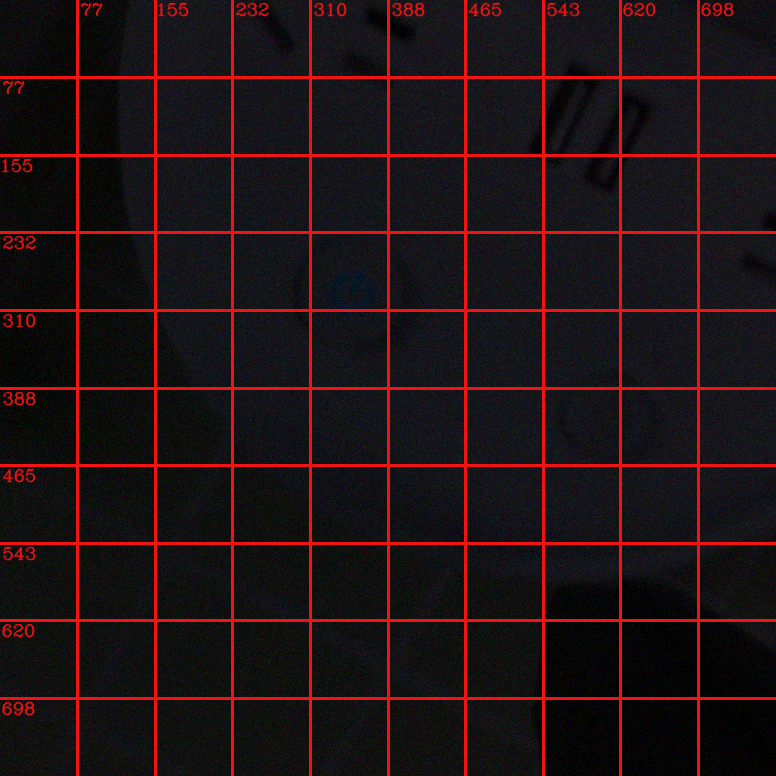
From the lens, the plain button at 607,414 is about 15 cm away.
